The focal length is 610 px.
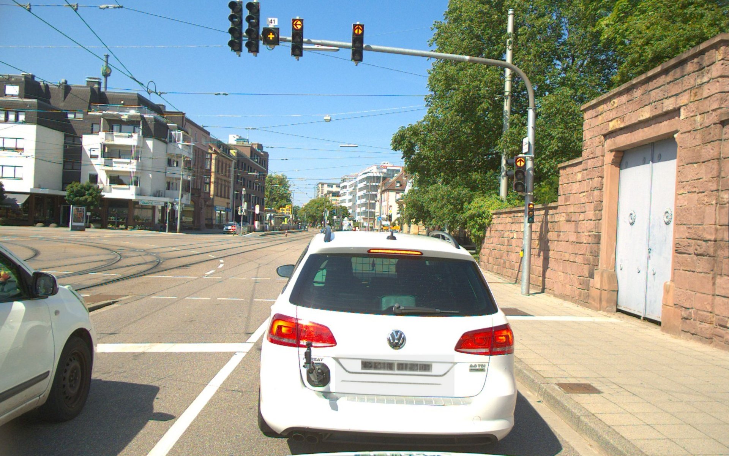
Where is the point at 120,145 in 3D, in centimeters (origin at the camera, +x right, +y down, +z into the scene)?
(-2770, -835, 6810)

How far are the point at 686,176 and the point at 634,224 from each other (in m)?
2.34

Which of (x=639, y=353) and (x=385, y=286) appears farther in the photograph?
(x=639, y=353)

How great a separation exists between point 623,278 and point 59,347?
9837 mm

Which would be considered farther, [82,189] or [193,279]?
[82,189]

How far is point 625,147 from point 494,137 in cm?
1590

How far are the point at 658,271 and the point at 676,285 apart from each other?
44.9 inches

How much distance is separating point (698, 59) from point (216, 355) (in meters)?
7.45

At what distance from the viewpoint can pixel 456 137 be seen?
26.0 metres

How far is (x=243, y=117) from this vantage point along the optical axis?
42.1m

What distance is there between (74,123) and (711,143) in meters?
73.1

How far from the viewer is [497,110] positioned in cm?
2755

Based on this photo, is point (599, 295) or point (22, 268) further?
point (599, 295)

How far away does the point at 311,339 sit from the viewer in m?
3.66

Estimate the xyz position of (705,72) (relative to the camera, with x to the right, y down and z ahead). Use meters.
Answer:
(4.59, -1.98, 8.41)

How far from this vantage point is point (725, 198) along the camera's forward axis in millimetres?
7899

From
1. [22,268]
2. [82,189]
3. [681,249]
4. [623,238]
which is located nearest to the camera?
[22,268]

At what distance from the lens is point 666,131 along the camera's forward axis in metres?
9.60

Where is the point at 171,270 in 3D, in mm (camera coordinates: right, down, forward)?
(-6176, 1357, 19027)

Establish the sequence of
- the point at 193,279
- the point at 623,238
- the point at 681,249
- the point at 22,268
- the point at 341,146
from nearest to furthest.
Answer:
the point at 22,268
the point at 681,249
the point at 623,238
the point at 193,279
the point at 341,146

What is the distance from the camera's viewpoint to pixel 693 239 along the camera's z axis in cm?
850

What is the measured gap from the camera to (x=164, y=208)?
7497 cm

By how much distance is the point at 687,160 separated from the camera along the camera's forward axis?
8.79 metres
